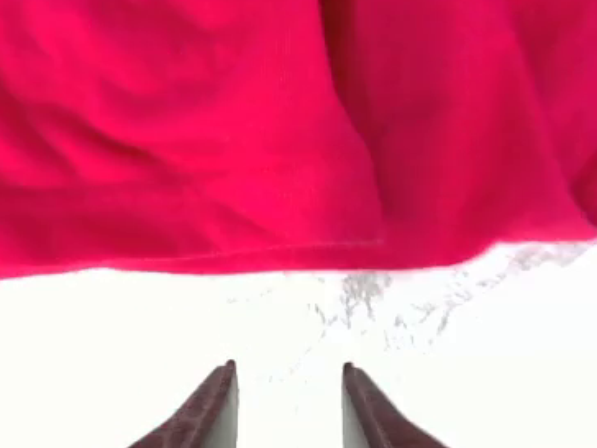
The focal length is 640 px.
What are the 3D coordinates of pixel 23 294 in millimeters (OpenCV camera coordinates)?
(-88, 23, 203)

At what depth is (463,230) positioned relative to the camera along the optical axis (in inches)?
6.63

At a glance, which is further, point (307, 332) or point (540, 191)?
point (307, 332)

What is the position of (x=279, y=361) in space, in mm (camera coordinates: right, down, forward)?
(-6, 44, 199)

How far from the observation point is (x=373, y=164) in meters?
0.167

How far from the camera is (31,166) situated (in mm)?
175

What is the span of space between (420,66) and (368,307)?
0.231 ft

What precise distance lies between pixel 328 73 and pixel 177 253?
0.203ft

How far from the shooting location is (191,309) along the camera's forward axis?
0.650ft

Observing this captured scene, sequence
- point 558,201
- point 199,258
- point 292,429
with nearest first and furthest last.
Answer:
point 558,201 → point 199,258 → point 292,429

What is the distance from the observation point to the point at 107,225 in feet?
0.577

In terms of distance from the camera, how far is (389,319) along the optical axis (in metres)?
0.192

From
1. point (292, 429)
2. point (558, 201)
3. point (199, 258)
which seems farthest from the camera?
point (292, 429)

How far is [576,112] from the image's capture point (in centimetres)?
16.5

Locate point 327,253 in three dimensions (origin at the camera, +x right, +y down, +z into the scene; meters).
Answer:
(0.008, 0.008, 0.178)

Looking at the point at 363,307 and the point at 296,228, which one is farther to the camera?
the point at 363,307

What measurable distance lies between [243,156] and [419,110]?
46mm

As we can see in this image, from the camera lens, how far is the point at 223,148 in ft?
0.546

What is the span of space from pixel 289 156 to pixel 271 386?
0.258ft

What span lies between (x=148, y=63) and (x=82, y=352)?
0.097m

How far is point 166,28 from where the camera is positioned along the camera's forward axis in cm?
16.5

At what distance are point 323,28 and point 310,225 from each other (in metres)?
0.049

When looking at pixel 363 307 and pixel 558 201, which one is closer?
pixel 558 201
